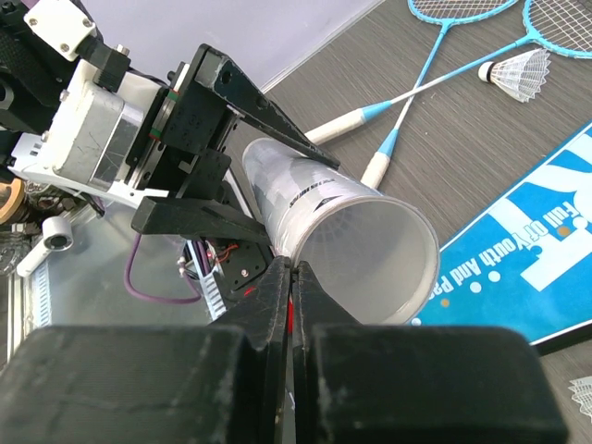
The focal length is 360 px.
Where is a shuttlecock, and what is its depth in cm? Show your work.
Pixel: (519, 76)
Edge pixels: (511, 57), (523, 102)
Span in the image = sqrt((523 - 511)**2 + (102 - 57)**2) = 47 px
Real span ~ 5.9 cm
Depth = focal length * real span / span in the image = 360 * 5.9 / 47 = 45.2 cm
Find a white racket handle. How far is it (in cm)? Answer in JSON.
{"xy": [375, 171], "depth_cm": 50.9}
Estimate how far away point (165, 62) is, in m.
0.659
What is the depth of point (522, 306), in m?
0.379
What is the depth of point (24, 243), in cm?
83.9
